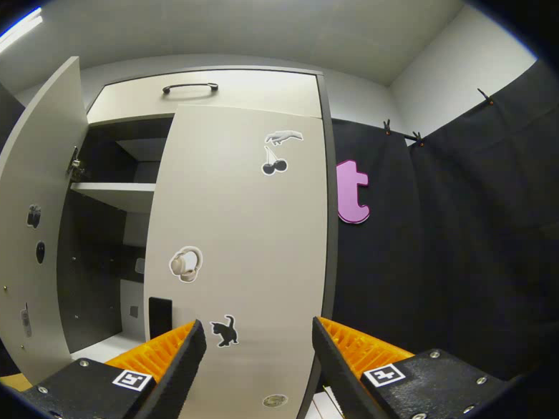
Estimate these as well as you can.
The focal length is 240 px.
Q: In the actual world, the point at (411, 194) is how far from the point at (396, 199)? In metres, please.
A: Around 0.088 metres.
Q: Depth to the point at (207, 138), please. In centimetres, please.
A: Around 32.3 centimetres.
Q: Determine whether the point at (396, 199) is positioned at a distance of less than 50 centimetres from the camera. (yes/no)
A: No.
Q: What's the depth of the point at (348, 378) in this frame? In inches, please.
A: Around 2.7 inches.
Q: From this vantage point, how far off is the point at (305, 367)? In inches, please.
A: Around 10.8 inches.
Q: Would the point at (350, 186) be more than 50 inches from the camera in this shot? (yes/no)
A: No.
